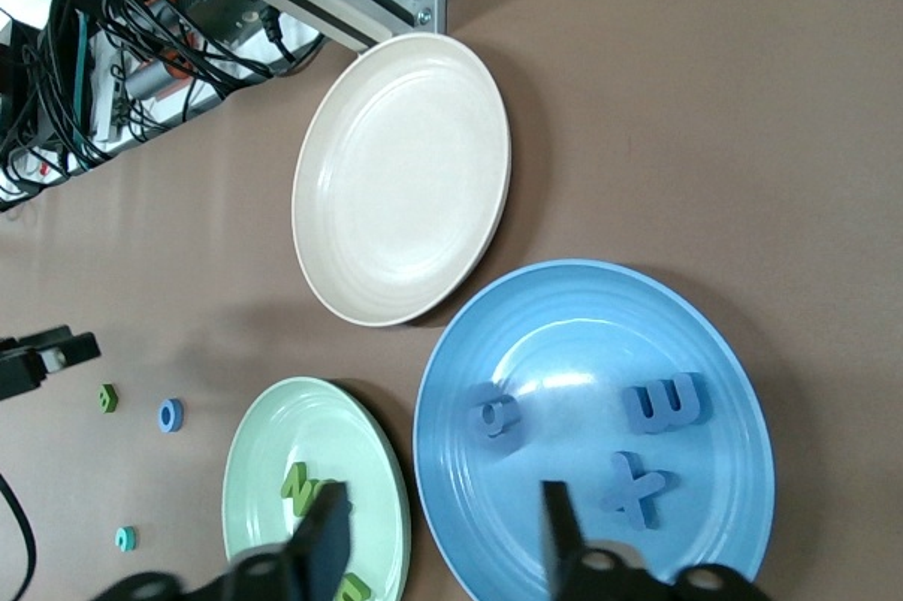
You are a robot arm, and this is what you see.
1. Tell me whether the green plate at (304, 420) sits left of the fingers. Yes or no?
Yes
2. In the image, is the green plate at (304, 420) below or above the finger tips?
Above
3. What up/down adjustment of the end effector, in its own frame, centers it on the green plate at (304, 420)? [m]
0.068 down
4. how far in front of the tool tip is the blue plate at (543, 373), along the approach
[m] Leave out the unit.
0.164
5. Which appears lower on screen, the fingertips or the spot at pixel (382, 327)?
The fingertips
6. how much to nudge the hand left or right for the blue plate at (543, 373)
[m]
0.047 right
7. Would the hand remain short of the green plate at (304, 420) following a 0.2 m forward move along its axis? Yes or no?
Yes
